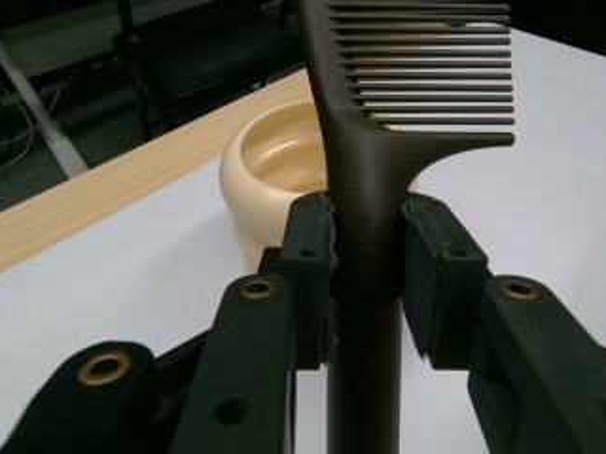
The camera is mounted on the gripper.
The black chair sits 40 in from the camera.
